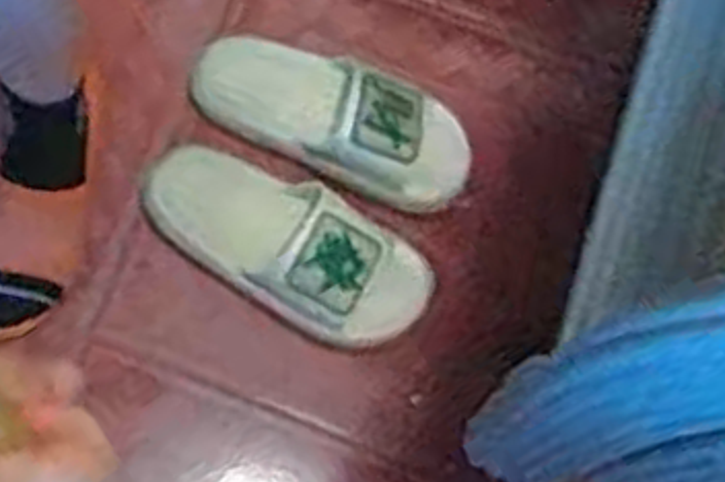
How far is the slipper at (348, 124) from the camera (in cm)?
112.1
